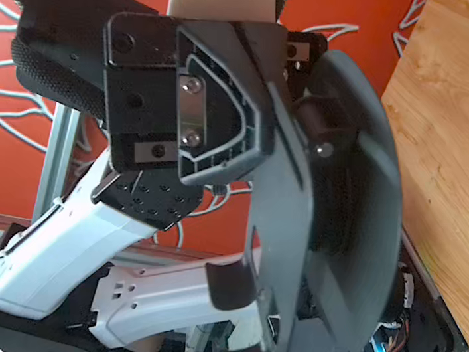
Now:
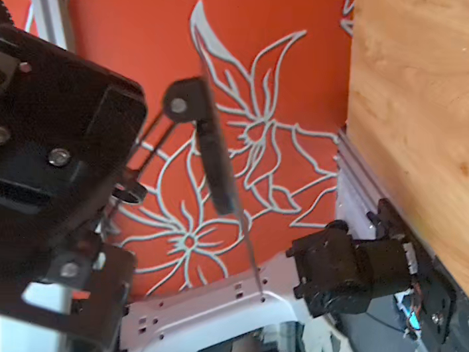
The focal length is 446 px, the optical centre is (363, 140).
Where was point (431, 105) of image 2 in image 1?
out of view
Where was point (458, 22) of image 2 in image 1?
out of view
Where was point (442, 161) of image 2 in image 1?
out of view
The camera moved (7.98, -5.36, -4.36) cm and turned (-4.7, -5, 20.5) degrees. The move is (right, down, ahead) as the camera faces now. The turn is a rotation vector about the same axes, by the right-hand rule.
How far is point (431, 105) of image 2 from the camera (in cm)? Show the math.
In image 1: out of view, so can't triangulate
Depth ≈ 49.9 cm
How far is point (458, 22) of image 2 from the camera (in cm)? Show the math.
In image 1: out of view, so can't triangulate
Depth ≈ 43.5 cm
